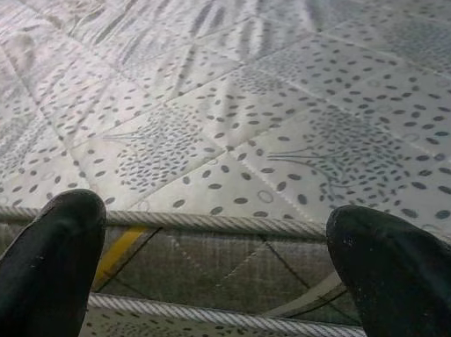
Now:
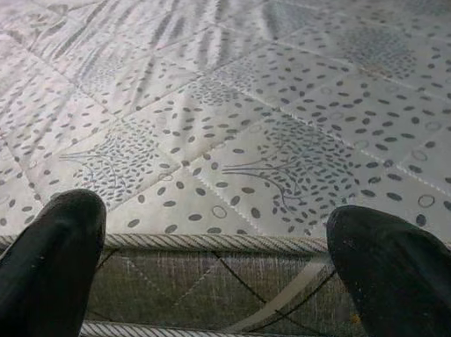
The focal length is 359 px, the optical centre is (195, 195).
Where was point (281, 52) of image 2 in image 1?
[326, 44]
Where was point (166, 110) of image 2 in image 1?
[209, 96]
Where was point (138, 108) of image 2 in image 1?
[180, 94]
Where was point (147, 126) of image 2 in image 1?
[190, 111]
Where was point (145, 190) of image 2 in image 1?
[190, 172]
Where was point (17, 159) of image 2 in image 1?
[61, 138]
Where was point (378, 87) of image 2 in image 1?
[428, 81]
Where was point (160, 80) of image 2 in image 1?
[202, 67]
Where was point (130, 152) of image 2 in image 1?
[174, 135]
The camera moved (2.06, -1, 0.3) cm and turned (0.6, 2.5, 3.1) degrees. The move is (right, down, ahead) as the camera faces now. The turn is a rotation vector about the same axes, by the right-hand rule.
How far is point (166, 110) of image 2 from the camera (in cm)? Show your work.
In image 1: (209, 96)
Lens distortion: small
Without the rotation = (209, 96) rotated by (-0.6, -2.5, -3.1) degrees = (188, 100)
Disparity in x = 188 − 166 = 22 px
Pixels from centre = 188 − 195 = -7 px
Depth = (focal length × move right − pixels from centre × move ahead) / disparity = (359 × 2.06 − (-7) × 0.3) / 22 = (739.54 − (-2.1)) / 22 = 741.64 / 22 = 33.7 cm
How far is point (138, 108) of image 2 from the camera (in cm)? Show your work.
In image 1: (180, 94)
Lens distortion: small
Without the rotation = (180, 94) rotated by (-0.6, -2.5, -3.1) degrees = (159, 99)
Disparity in x = 159 − 138 = 21 px
Pixels from centre = 159 − 195 = -36 px
Depth = (focal length × move right − pixels from centre × move ahead) / disparity = (359 × 2.06 − (-36) × 0.3) / 21 = (739.54 − (-10.8)) / 21 = 750.34 / 21 = 35.7 cm
